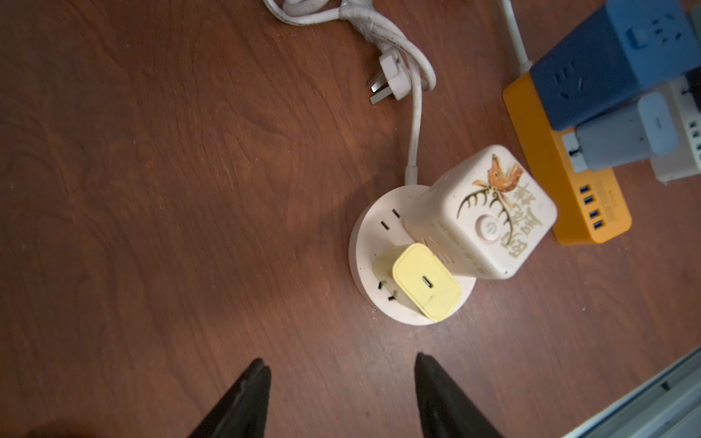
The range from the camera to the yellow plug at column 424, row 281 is 140 millimetres.
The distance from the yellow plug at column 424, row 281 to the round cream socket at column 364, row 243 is 54 millimetres.
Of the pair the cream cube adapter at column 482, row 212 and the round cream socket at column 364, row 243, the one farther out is the round cream socket.
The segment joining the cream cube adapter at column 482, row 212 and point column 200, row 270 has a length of 201 millimetres.
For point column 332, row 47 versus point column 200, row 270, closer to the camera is point column 200, row 270.
